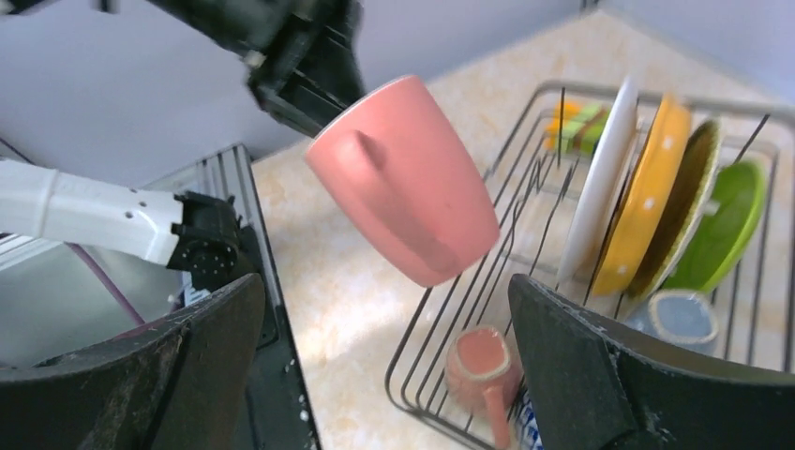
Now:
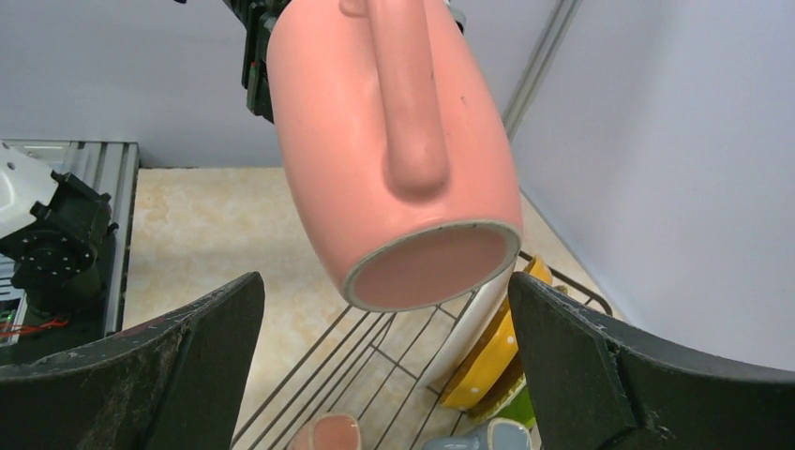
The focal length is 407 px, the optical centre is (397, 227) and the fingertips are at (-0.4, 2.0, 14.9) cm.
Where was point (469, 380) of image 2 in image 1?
[610, 261]
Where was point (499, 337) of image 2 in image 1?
[632, 207]
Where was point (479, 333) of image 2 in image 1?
[612, 201]
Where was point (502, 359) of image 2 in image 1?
[644, 229]
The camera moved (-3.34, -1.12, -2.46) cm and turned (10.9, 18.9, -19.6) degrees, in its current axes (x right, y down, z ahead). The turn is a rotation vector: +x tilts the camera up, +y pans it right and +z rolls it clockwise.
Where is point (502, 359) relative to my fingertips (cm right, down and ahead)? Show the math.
Match in image 1: (644, 229)
Lens distortion: small
Without the rotation = (644, 229) rotated by (-10.9, -18.9, 19.6) degrees = (468, 356)
Shift in x = 468 − 502 = -34 px
Pixels from centre = 468 − 397 = 71 px
Depth = (focal length × move right − pixels from centre × move ahead) / shift = (407 × (-3.34) − 71 × (-2.46)) / (-34) = (-1359.38 − (-174.66)) / (-34) = -1184.72 / (-34) = 34.8 cm
Right of the camera = (x − centre x) × depth / focal length = (502 − 397) × 34.8 / 407 = 9.0 cm
Down from the camera = (y − centre y) × depth / focal length = (359 − 227) × 34.8 / 407 = 11.3 cm
Offset = (right, down, depth) − fingertips = (9.0, 11.3, 34.8) − (-0.4, 2.0, 14.9) = (9.4, 9.3, 19.9) cm
Would closing now pinch that exact spot? no
